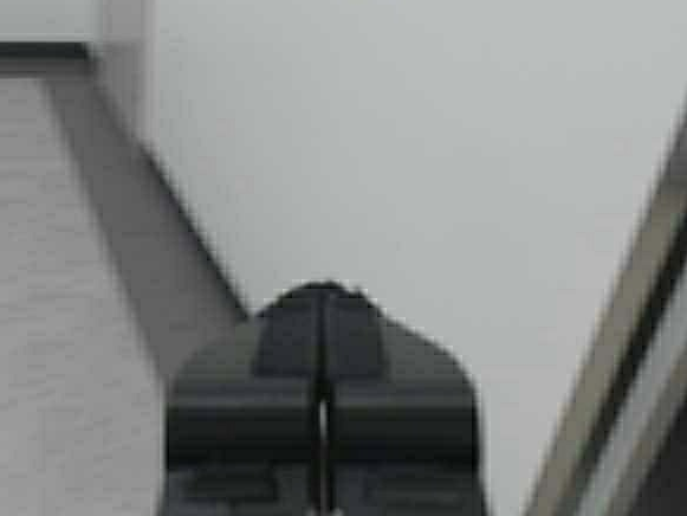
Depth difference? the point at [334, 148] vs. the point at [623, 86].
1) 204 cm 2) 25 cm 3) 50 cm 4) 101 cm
3)
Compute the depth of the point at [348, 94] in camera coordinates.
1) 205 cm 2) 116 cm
2)
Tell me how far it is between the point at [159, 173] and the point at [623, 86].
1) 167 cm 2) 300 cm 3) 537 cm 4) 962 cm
1)
